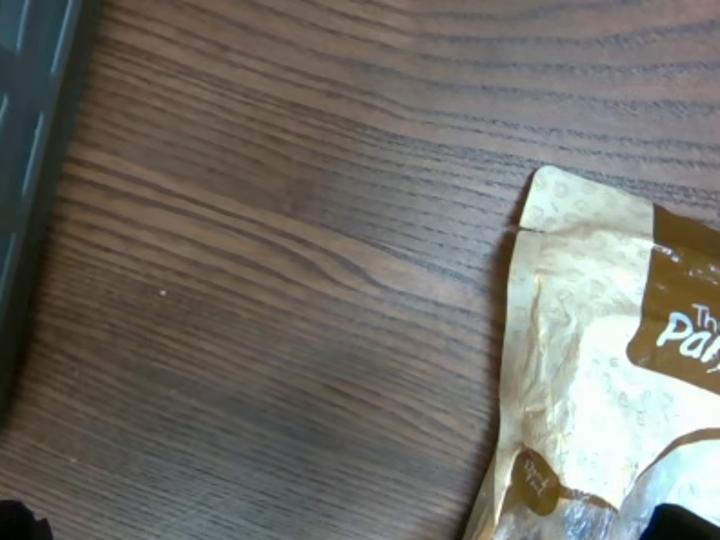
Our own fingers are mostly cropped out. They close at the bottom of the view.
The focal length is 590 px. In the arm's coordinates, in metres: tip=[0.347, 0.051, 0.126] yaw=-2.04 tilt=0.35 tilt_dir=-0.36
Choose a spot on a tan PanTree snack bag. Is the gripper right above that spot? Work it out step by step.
Tan PanTree snack bag: pixel (704, 373)
Where the gripper would land: (335, 380)
Offset right in the picture: about 0.123 m
Offset up in the picture: about 0.010 m
Picture right, in the arm's axes = (cos(yaw), sin(yaw)) = (cos(-2.04), sin(-2.04)) = (-0.452, -0.892)
Picture up, in the arm's axes = (-sin(yaw), cos(yaw)) = (0.892, -0.452)
Move = offset right * picture right + offset up * picture up = 0.123 * (-0.452, -0.892) + 0.010 * (0.892, -0.452) = (-0.047, -0.114) m
New position = tip + move = (0.347, 0.051) + (-0.047, -0.114) = (0.300, -0.063) m
Length of the move = sqrt((-0.047)^2 + (-0.114)^2) = 0.123 m
Lined up (within 0.02 m)? 0.123 >= 0.02, so no
